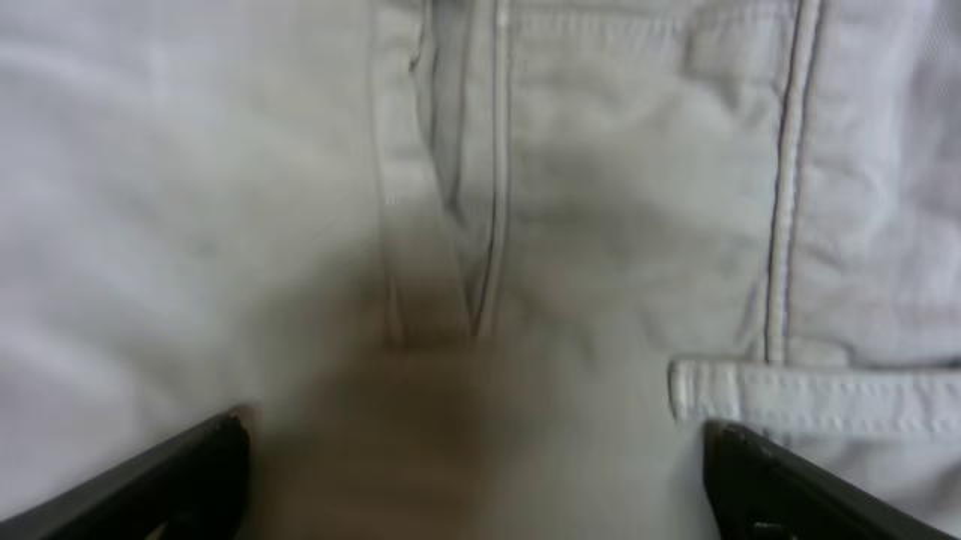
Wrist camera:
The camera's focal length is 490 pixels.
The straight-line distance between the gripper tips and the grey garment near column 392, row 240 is 45 millimeters.
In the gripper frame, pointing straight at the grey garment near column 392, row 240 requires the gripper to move up.
